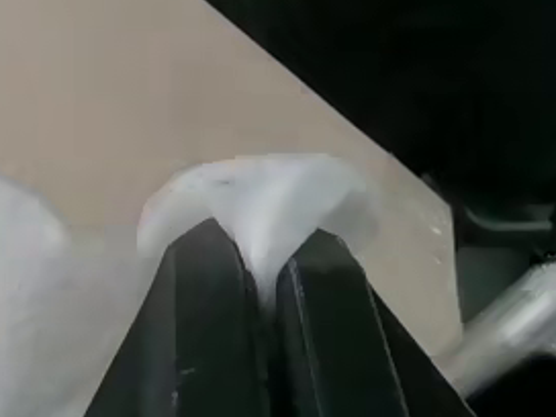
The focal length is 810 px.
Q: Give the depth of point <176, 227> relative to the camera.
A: Roughly 8.9 centimeters.
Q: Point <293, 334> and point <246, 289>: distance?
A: Roughly 0.7 centimeters.
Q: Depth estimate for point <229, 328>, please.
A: Roughly 7.1 centimeters.
